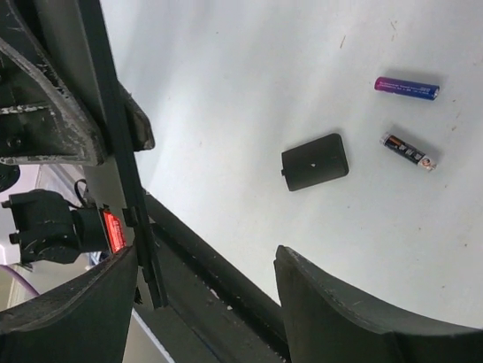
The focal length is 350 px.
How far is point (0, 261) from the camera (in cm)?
39.8
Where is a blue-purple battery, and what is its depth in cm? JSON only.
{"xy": [407, 87], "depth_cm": 24.9}
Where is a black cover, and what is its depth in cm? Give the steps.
Location: (315, 161)
Opposite edges: (281, 171), (344, 153)
Span in the image = sqrt((344 - 281)^2 + (171 - 153)^2) = 66 px
Physical span ≈ 5.7 cm
Depth = focal length * physical span / span in the image = 350 * 5.7 / 66 = 30.2 cm
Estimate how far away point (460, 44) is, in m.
0.235
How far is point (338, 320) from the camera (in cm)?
7.7
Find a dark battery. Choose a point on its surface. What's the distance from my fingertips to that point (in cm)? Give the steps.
Where the fingertips would meet: pixel (205, 254), depth ≈ 14.9 cm
Dark battery: pixel (408, 150), depth ≈ 25.1 cm
Forward = object depth - fingertip depth = 25.1 - 14.9 = 10.2 cm
Right of the fingertips ≈ 14.7 cm
Down from the fingertips ≈ -6.3 cm
Straight-line distance = sqrt(forward^2 + right^2 + down^2) = sqrt(10.2^2 + 14.7^2 + (-6.3)^2) = 19.0 cm
